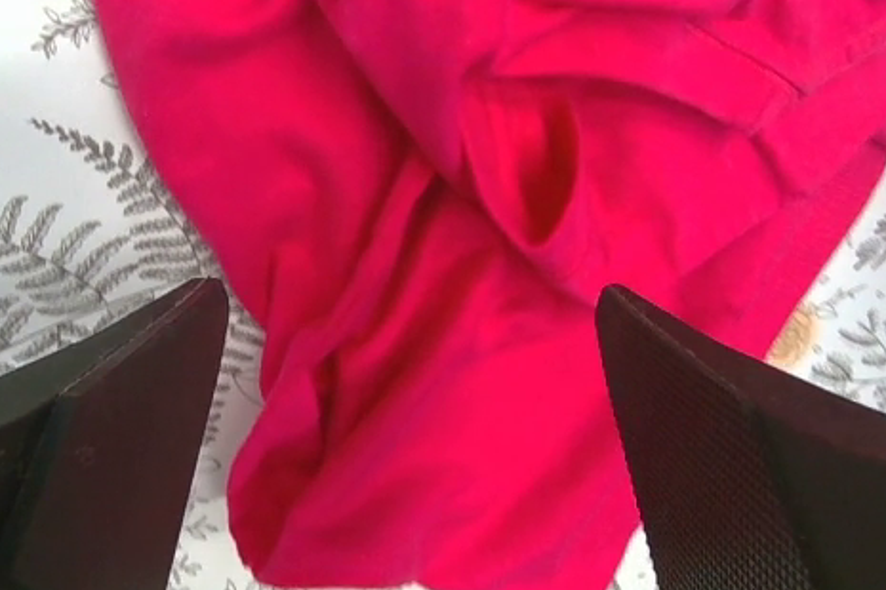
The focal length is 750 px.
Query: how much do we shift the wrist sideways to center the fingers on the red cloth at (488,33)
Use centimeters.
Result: 1.7 cm to the right
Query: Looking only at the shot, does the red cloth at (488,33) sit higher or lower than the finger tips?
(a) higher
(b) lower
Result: a
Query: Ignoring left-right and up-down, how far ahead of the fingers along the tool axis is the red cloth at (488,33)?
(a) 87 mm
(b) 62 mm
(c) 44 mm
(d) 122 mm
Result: c
